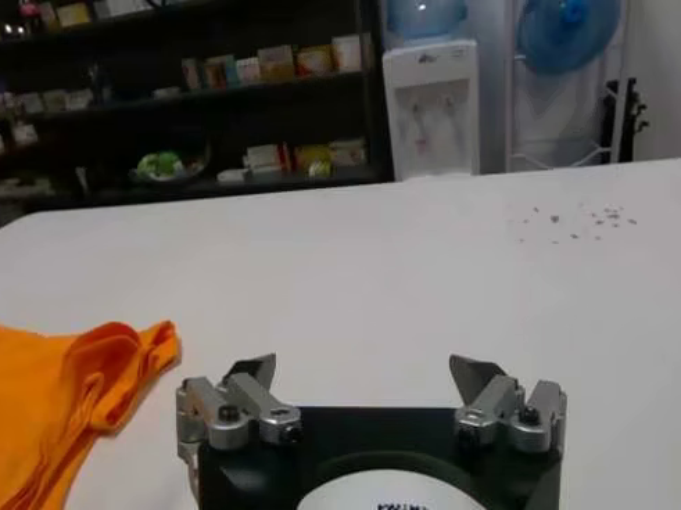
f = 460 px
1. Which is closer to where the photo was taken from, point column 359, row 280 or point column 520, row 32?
point column 359, row 280
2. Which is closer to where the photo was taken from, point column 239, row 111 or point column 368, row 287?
point column 368, row 287
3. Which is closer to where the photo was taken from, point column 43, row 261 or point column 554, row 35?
point column 43, row 261
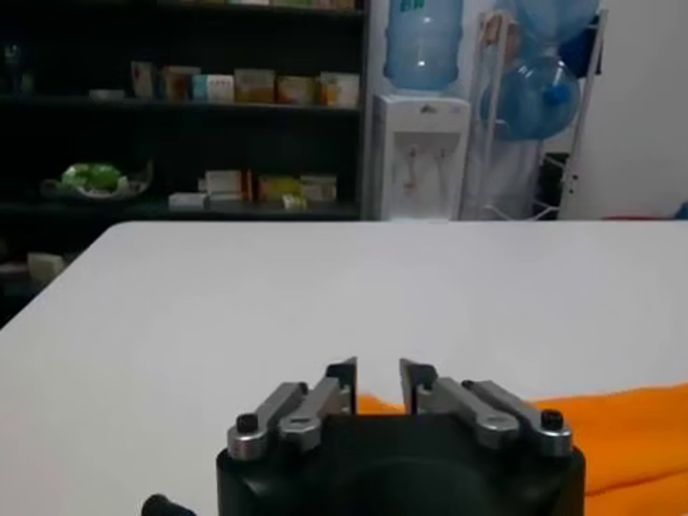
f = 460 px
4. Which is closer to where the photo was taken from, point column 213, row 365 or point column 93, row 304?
point column 213, row 365
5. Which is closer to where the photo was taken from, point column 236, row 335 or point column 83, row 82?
point column 236, row 335
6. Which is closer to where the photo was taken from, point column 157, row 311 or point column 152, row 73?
point column 157, row 311
